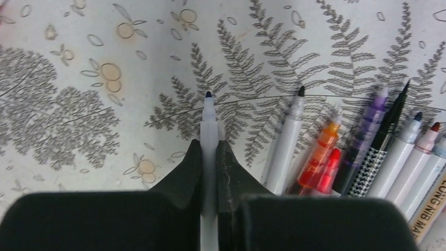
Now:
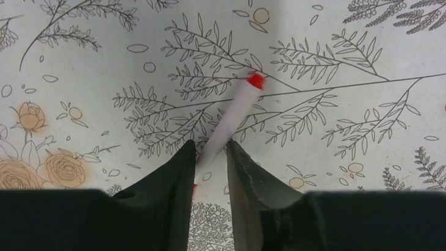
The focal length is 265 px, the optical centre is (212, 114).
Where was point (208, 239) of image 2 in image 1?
[31, 103]
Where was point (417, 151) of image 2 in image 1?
[251, 1]
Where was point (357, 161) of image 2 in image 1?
[189, 7]
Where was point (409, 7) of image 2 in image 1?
out of view
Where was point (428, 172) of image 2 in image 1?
[264, 31]
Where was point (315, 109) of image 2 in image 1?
out of view
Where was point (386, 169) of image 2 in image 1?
[221, 22]
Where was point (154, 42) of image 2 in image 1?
out of view
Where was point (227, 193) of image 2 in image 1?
[50, 38]
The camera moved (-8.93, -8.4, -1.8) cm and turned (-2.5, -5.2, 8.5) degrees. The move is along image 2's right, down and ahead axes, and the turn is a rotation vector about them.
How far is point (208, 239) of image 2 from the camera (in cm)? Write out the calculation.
Same point in image 1: (31, 103)
Lens distortion: small
With the camera's turn undone = (31, 103) rotated by (2.5, 5.2, -8.5) degrees = (64, 116)
Parallax in x = 64 - 208 = -144 px
Pixels from centre = 64 - 212 = -148 px
Depth = (focal length * move right - pixels from centre * move ahead) / parallax = (265 * (-8.93) - (-148) * (-1.8)) / (-144) = (-2366.45 - 266.4) / (-144) = -2632.85 / (-144) = 18.3 cm
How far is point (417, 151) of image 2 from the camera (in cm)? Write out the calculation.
Same point in image 1: (251, 1)
Lens distortion: small
With the camera's turn undone = (251, 1) rotated by (2.5, 5.2, -8.5) degrees = (258, -21)
Parallax in y = -21 - 151 = -172 px
Pixels from centre = -21 - 114 = -135 px
Depth = (focal length * move down - pixels from centre * move ahead) / parallax = (265 * (-8.4) - (-135) * (-1.8)) / (-172) = (-2226 - 243) / (-172) = -2469 / (-172) = 14.4 cm
